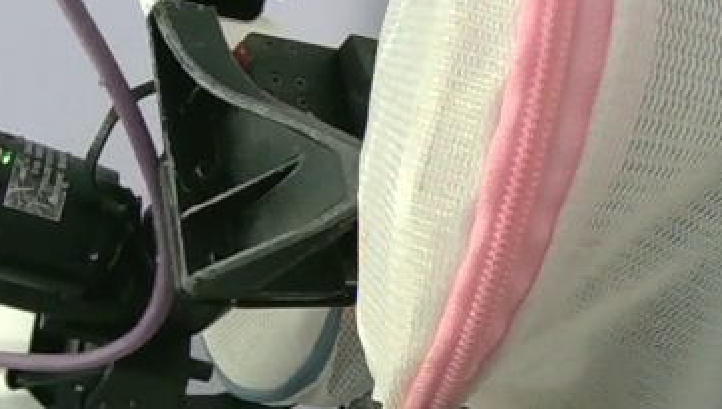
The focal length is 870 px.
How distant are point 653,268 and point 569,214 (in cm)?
2.0

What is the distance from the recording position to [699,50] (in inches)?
4.16

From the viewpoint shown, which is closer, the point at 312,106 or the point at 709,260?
the point at 709,260

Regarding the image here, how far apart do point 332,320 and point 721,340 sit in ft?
1.121

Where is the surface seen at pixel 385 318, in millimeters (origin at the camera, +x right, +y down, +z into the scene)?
(4, 16, 121)

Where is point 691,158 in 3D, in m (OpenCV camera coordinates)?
(0.042, -0.006, 0.109)

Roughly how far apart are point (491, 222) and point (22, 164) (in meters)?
0.278

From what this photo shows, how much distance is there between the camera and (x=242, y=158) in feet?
0.864

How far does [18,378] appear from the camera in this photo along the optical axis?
405mm

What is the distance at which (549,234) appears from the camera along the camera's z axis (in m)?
0.103

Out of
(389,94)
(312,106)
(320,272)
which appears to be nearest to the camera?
(389,94)

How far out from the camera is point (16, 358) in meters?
0.395

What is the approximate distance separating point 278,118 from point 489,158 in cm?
15.2

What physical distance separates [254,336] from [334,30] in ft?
1.262

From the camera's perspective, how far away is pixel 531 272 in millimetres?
105

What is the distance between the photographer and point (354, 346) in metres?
0.470

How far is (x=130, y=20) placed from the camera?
786mm

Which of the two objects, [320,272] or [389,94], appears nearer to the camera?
[389,94]

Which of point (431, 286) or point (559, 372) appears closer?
point (431, 286)

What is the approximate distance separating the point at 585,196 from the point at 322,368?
1.226 feet

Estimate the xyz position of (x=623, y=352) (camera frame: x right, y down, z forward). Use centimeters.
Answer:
(4.0, 2.2, 12.8)

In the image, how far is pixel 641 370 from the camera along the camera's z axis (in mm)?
130

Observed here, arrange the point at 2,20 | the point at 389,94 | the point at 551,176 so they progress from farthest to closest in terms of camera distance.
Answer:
the point at 2,20, the point at 389,94, the point at 551,176
